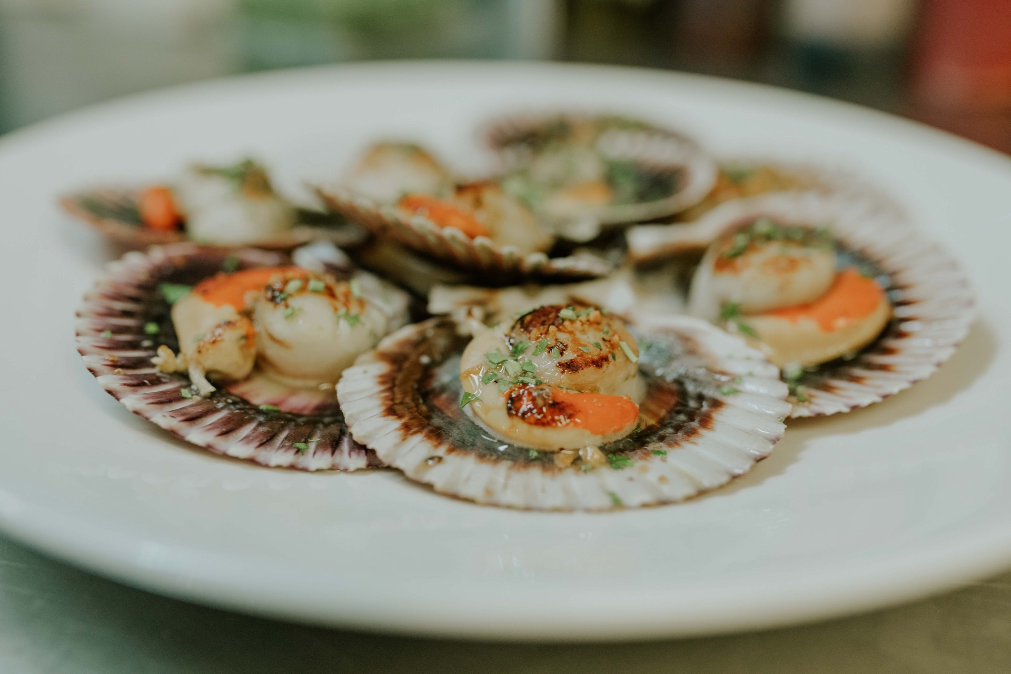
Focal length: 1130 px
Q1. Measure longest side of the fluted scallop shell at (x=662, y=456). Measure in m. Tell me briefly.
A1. 0.076 m, roughly.

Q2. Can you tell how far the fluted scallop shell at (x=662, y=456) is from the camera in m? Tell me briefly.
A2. Roughly 0.193 m.

